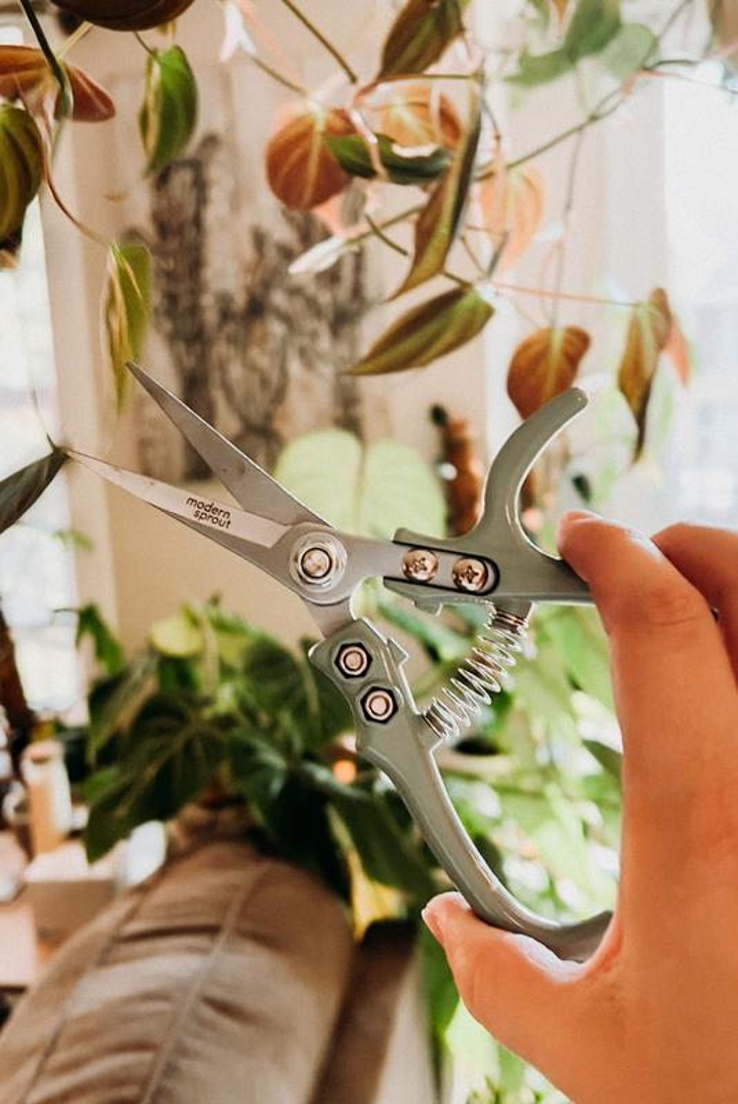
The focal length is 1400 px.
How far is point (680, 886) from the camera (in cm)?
28.2
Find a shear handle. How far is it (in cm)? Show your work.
Location: (429, 790)
Opposite edges: (330, 638), (564, 958)
Apparent size = √((564 - 330)² + (958 - 638)²) = 396 px
Physical size ≈ 8.8 cm
Depth = focal length · physical size / apparent size = 1400 · 8.8 / 396 = 31.1 cm
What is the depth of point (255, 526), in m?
0.330
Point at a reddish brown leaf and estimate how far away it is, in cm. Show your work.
Location: (443, 211)
Opposite edges: (409, 290), (477, 104)
Apparent size = √((477 - 409)² + (290 - 104)²) = 198 px
Physical size ≈ 5.7 cm
Depth = focal length · physical size / apparent size = 1400 · 5.7 / 198 = 40.3 cm
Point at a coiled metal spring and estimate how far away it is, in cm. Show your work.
Location: (477, 675)
Opposite edges: (437, 734), (517, 616)
Apparent size = √((517 - 437)² + (734 - 616)²) = 143 px
Physical size ≈ 3.2 cm
Depth = focal length · physical size / apparent size = 1400 · 3.2 / 143 = 31.3 cm
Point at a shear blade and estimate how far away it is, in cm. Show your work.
Location: (193, 511)
Opposite edges: (69, 453), (273, 544)
Apparent size = √((273 - 69)² + (544 - 453)²) = 223 px
Physical size ≈ 5.3 cm
Depth = focal length · physical size / apparent size = 1400 · 5.3 / 223 = 33.3 cm
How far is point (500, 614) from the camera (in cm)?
31.5
